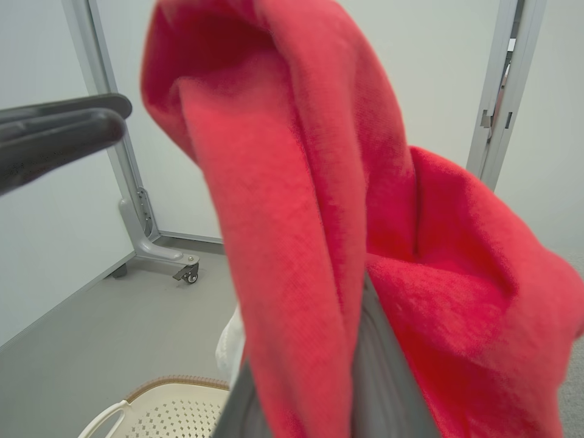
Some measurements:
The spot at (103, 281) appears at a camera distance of 970 mm.
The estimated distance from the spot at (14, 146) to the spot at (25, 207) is 751 mm.
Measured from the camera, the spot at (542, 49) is 530 mm away.
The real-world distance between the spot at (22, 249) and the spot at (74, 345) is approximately 269 mm.
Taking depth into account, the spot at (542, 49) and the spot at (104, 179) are 1058 mm apart.
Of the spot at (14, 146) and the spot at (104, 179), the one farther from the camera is the spot at (104, 179).
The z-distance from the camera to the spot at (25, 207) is 653 mm.
